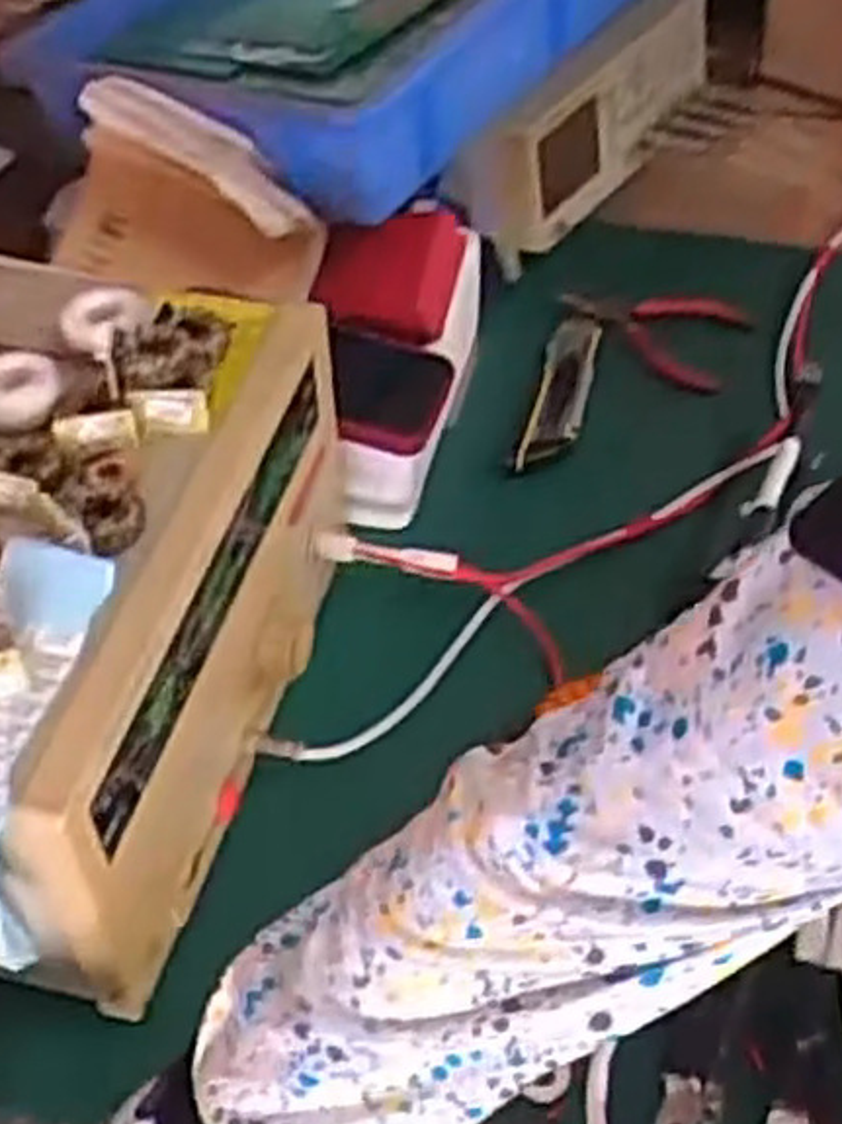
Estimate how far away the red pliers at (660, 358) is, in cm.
91.0
